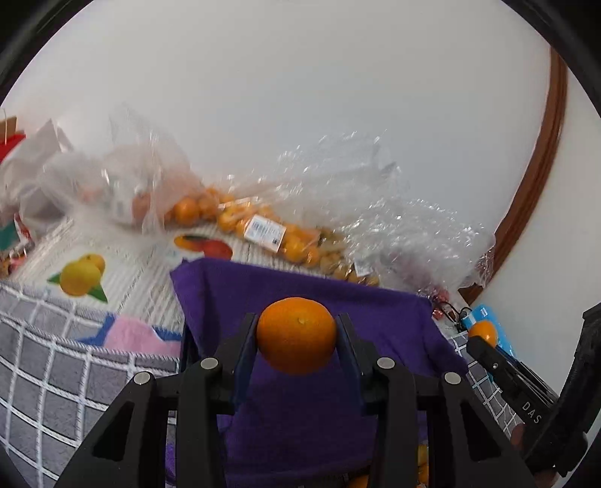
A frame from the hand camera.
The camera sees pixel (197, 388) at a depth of 62 mm.
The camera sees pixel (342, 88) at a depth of 297 mm.
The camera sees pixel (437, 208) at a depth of 290 mm.
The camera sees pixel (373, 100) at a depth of 310 mm.
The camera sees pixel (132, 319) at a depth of 168 mm.
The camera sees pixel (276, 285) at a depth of 254 mm.
